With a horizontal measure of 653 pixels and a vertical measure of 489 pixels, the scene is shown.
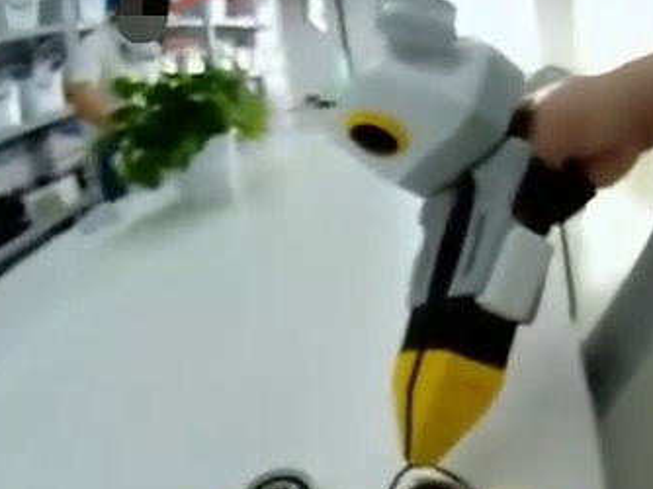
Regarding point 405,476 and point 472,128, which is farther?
point 405,476

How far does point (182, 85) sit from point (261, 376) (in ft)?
2.075

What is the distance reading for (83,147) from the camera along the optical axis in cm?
255.6

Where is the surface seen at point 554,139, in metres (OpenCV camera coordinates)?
(0.097, -0.049, 0.160)

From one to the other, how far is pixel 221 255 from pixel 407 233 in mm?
234

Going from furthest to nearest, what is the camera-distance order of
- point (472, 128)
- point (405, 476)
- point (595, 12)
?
point (595, 12)
point (405, 476)
point (472, 128)

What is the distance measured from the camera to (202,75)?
2.424 feet

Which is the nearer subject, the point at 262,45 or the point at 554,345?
the point at 554,345

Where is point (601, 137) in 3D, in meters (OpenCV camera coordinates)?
(0.126, -0.056, 0.161)

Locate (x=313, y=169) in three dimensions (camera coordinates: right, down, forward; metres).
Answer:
(-0.030, -0.166, 0.910)

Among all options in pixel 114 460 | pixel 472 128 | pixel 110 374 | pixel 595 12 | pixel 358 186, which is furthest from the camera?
pixel 595 12

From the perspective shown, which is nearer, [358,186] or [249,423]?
[249,423]

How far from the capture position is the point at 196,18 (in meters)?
3.126

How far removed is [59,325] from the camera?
0.448m

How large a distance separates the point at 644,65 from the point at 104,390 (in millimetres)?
434

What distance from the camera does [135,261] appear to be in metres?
0.597

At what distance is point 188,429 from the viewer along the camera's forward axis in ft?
0.793

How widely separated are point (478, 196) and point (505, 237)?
1.20 inches

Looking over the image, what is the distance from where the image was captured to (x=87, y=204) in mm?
2312

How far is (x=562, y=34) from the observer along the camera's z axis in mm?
3921

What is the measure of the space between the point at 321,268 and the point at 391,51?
0.937 feet

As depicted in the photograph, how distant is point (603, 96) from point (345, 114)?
0.403ft

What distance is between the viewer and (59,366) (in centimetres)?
35.3
